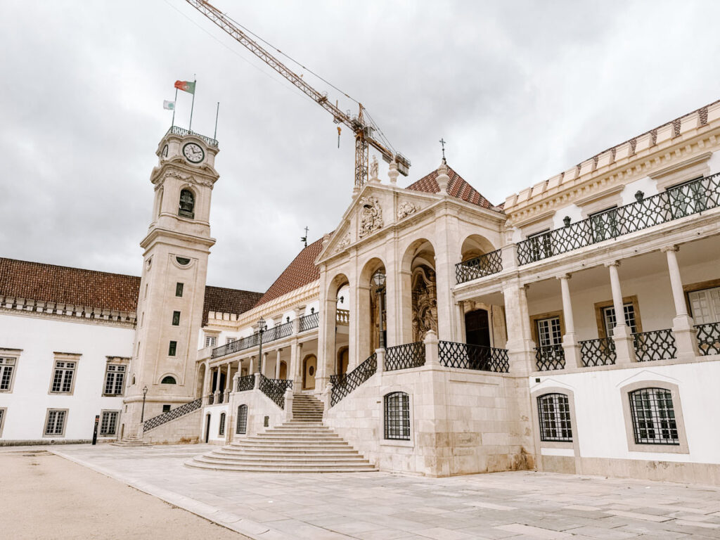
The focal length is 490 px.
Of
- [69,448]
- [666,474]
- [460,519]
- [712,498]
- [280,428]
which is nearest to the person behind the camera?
[460,519]

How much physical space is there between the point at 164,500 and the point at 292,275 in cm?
3087

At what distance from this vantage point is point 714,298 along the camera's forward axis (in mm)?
13812

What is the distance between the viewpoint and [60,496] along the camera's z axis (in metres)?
8.87

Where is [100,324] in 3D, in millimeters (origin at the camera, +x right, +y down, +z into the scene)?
(-19771, 4158, 37688)

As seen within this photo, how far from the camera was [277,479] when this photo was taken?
11812mm

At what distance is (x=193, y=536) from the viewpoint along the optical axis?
5.65m

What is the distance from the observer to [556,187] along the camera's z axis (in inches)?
703

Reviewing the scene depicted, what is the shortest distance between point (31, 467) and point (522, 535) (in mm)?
16140

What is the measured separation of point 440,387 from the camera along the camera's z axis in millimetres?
13445

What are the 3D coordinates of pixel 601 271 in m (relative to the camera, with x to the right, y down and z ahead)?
(7.34, 0.05, 15.02)

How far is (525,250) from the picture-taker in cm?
1638

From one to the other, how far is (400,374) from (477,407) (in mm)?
2369

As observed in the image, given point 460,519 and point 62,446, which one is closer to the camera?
point 460,519

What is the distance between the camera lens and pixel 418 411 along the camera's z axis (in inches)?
533

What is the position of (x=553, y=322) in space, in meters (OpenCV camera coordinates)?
(6.99, 1.90, 17.89)

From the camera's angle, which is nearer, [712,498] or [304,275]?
[712,498]

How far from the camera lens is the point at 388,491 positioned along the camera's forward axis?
9727 millimetres

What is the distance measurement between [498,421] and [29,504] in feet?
37.4

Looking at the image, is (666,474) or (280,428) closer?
(666,474)

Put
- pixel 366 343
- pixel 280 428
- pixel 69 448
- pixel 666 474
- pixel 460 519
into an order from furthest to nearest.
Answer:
1. pixel 69 448
2. pixel 366 343
3. pixel 280 428
4. pixel 666 474
5. pixel 460 519

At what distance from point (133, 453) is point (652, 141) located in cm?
2311

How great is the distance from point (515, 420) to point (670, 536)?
926 cm
